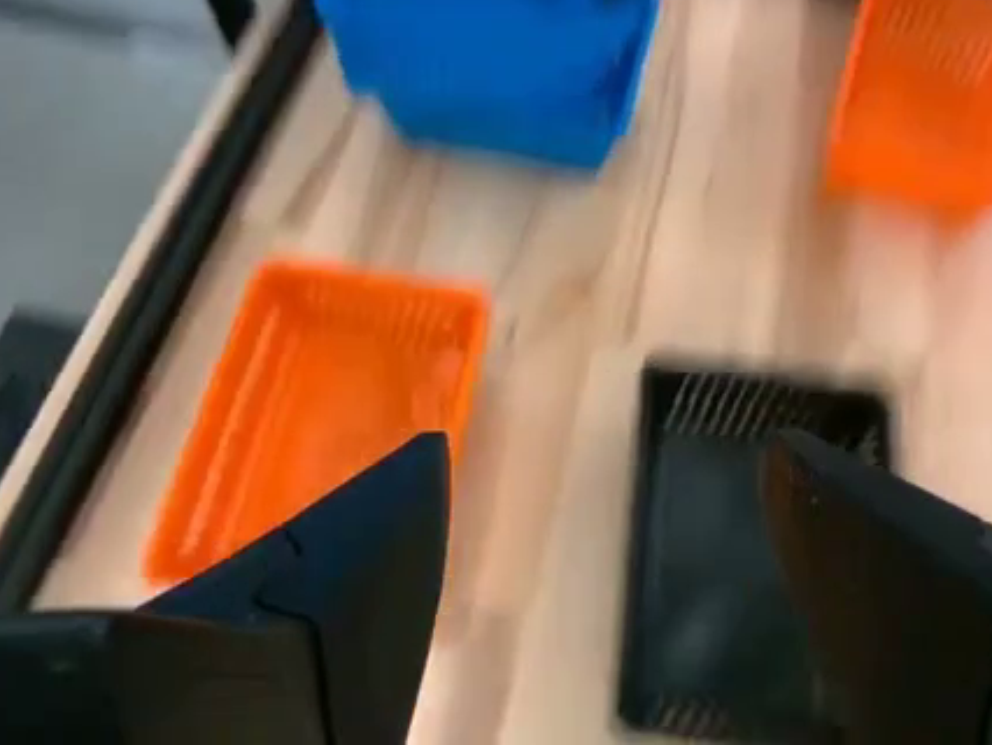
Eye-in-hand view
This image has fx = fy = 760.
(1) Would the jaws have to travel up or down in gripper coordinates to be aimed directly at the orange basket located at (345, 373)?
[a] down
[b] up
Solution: a
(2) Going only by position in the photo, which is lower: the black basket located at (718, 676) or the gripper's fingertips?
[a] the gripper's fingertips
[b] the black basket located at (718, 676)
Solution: b
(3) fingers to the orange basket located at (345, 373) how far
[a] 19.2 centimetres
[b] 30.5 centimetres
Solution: b
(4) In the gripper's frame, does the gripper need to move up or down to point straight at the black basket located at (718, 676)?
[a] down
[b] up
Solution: a
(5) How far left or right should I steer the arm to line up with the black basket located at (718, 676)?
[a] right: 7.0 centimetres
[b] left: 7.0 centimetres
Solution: a
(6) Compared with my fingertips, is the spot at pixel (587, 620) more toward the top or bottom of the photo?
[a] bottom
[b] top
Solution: a
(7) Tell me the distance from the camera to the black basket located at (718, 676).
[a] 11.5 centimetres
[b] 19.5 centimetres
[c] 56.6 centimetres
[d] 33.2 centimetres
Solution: d
